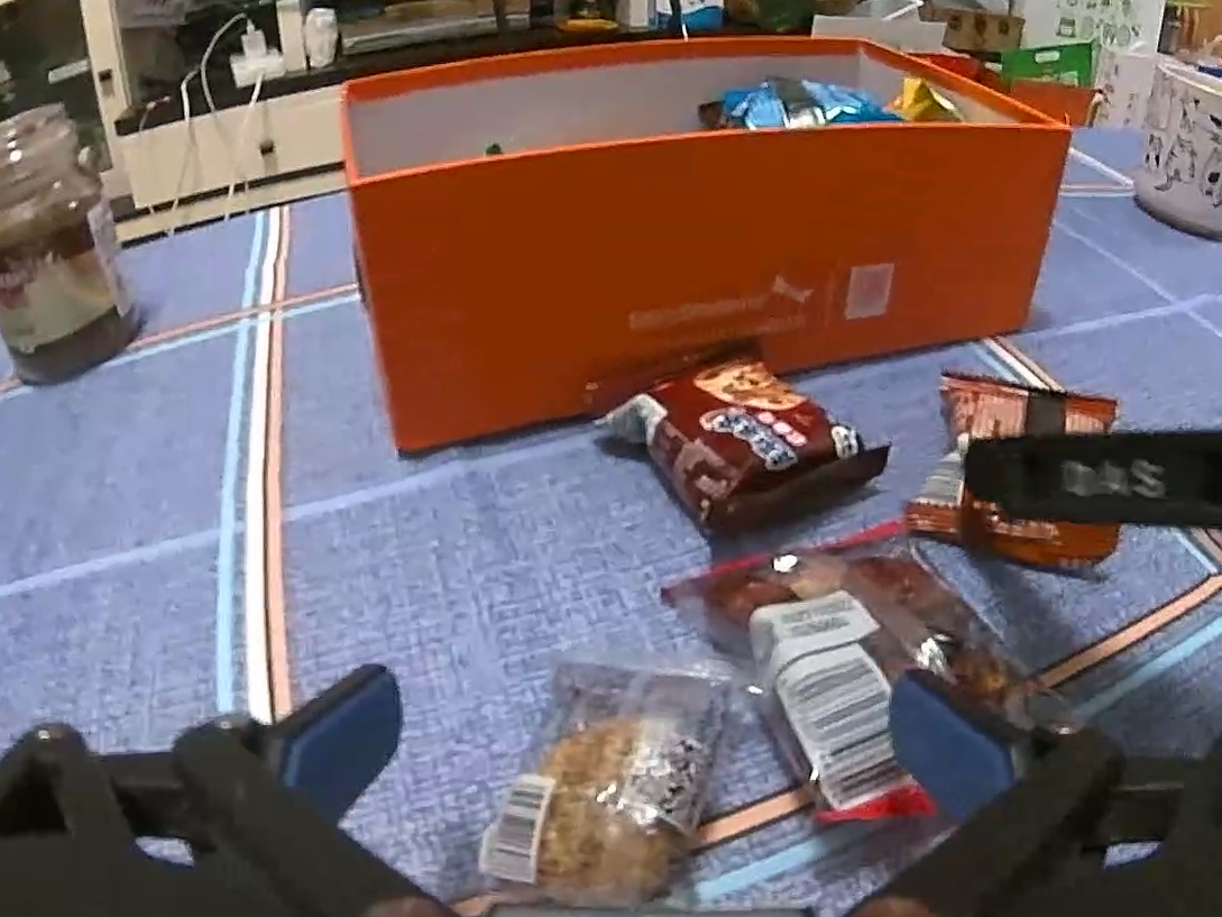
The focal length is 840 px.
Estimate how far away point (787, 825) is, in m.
0.18
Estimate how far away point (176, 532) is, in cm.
26.2
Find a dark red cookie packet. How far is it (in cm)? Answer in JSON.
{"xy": [744, 446], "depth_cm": 25.3}
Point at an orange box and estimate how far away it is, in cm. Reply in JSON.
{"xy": [694, 255], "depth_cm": 27.9}
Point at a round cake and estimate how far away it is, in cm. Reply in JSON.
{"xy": [611, 788], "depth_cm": 16.9}
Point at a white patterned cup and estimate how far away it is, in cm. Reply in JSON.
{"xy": [1198, 150], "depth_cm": 45.1}
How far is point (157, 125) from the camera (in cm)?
124.1
